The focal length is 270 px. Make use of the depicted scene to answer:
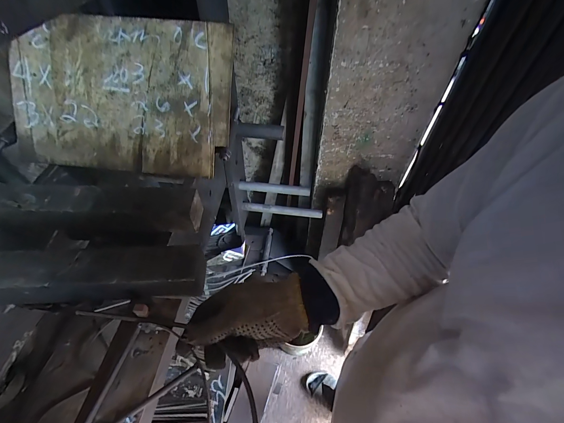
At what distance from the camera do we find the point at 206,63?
0.450 m

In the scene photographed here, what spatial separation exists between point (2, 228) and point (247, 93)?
732mm

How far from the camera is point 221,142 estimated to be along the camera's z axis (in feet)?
1.549

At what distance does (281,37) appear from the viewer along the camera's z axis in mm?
800

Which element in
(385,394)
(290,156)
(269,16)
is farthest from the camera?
(290,156)

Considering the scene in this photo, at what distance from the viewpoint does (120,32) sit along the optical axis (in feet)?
1.479

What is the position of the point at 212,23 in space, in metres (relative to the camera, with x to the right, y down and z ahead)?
(-0.111, -0.299, 0.435)

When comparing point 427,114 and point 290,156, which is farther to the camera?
point 290,156

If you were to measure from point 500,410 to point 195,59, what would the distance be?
1.777 feet

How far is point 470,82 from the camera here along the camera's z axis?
24.51 inches

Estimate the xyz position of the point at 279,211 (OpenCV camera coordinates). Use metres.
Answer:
(-0.008, 0.001, 0.868)

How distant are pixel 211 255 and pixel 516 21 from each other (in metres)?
0.979

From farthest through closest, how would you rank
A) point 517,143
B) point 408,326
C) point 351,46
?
point 351,46
point 408,326
point 517,143

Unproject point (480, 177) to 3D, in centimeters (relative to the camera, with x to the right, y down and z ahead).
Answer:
(17.5, -3.0, 24.3)

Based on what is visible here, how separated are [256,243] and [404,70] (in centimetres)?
73.9

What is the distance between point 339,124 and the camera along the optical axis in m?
0.818

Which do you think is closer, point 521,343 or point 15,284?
point 521,343

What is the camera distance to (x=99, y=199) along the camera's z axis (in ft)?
1.259

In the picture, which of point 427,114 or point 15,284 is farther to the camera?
point 427,114

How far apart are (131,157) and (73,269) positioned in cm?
23.7

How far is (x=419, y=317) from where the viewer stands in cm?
30.4

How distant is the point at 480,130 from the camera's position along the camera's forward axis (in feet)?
1.897

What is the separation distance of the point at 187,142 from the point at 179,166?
0.045 metres
